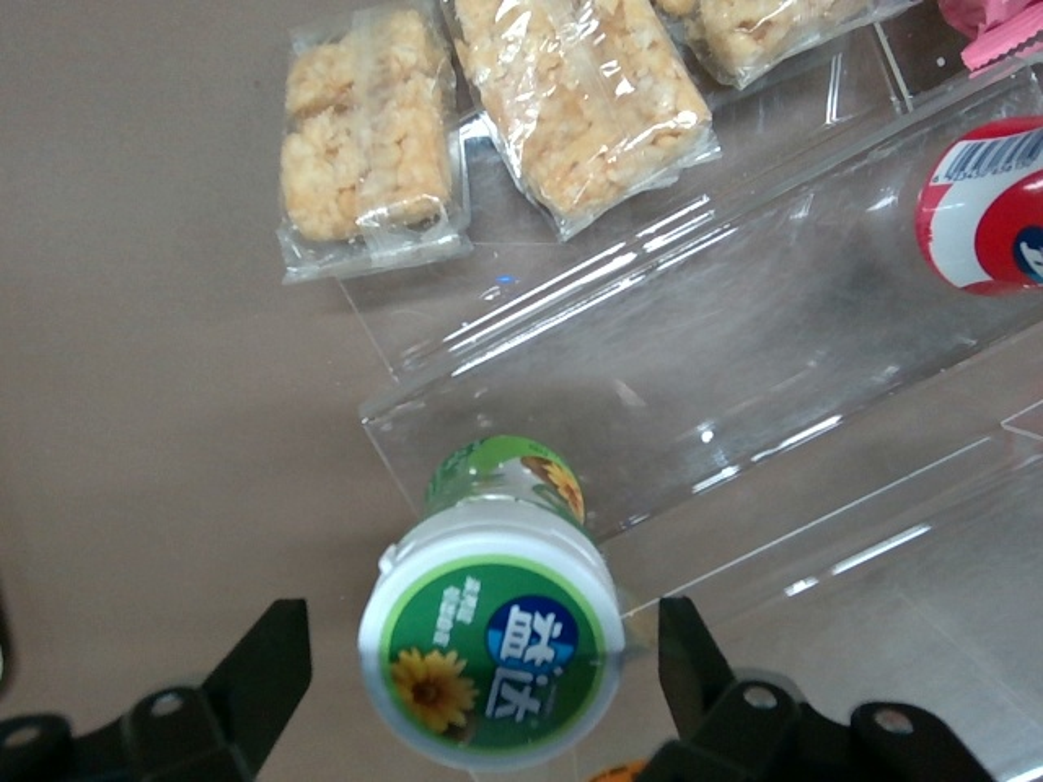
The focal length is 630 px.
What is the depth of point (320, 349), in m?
0.288
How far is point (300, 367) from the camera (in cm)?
28.9
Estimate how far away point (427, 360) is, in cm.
28.8
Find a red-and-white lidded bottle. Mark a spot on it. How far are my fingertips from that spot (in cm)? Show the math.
Where the fingertips would meet: at (489, 607), depth ≈ 15.5 cm
Red-and-white lidded bottle: at (986, 204), depth ≈ 16.3 cm
Ahead = object depth − fingertip depth = 16.3 − 15.5 = 0.8 cm
Right of the fingertips ≈ 13.0 cm
Down from the fingertips ≈ -10.2 cm
Distance = √(ahead² + right² + down²) = √(0.8² + 13.0² + (-10.2)²) = 16.5 cm
